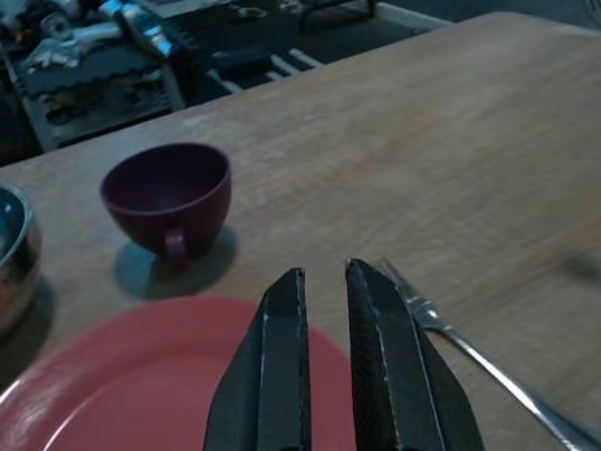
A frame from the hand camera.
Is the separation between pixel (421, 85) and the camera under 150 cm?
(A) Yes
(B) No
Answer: A
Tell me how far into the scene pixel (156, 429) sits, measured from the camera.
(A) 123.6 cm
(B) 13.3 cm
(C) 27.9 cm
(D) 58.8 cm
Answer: C
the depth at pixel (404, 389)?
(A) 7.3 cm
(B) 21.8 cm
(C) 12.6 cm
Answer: A
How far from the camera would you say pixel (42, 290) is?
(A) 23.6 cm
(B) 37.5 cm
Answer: B
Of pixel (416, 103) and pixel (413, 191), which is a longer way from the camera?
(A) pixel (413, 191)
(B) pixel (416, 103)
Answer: B
